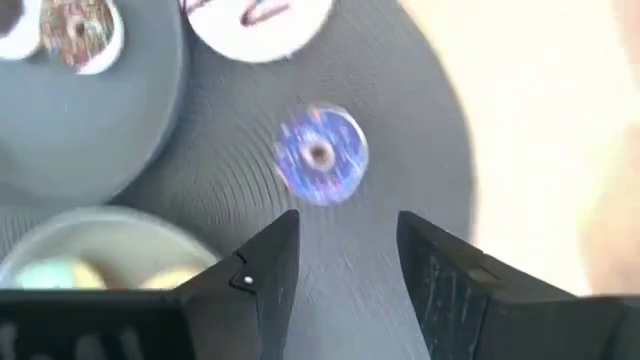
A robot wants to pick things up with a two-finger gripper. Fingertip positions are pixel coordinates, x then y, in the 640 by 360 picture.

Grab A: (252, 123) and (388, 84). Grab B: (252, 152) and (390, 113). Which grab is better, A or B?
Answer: B

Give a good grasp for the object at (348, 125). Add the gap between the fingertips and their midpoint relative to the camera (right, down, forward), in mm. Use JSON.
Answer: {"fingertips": [[267, 193], [383, 114]], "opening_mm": 79, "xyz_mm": [2, -14, 181]}

